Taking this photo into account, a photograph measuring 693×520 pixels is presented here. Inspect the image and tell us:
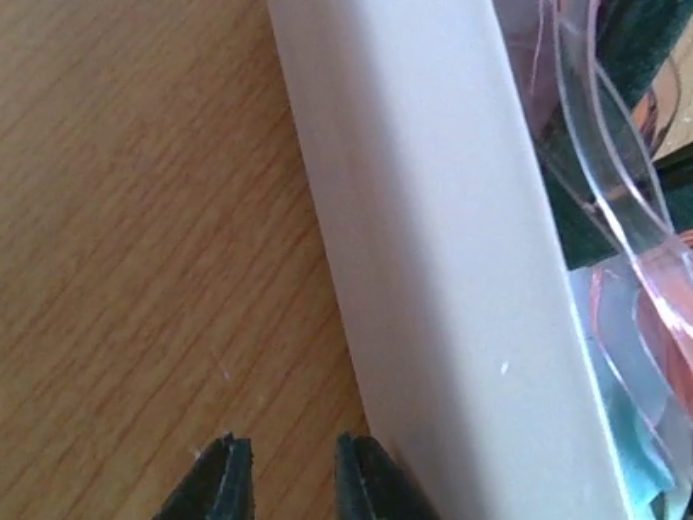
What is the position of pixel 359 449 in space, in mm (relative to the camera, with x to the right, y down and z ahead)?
(1, 24, 87)

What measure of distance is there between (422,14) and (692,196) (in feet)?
0.263

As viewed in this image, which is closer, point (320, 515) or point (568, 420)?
point (568, 420)

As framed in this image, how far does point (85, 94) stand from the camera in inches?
4.74

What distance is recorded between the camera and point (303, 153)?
0.433 ft

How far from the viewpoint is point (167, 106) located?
128 mm

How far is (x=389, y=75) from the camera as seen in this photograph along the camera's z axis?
0.246 feet

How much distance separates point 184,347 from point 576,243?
0.249 feet

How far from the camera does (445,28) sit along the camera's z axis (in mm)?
78

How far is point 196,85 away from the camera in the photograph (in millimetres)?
131

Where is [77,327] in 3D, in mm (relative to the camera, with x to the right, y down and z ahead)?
(-48, 12, 115)

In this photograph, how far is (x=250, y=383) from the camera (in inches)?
5.05

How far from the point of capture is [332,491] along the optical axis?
0.133 metres

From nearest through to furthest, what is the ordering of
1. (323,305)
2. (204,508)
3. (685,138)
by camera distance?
(204,508) → (323,305) → (685,138)

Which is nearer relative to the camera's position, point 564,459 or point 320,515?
point 564,459

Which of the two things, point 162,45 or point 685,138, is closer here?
point 162,45

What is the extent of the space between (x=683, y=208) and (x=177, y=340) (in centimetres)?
10.0

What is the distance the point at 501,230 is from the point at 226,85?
78 mm

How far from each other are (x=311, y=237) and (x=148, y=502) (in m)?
0.059

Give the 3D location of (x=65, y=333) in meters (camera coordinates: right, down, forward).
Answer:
(-0.050, 0.013, 0.114)

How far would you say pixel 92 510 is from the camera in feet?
0.368

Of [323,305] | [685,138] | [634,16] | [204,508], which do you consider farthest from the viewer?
[685,138]

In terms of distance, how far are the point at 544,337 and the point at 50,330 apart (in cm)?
8.2
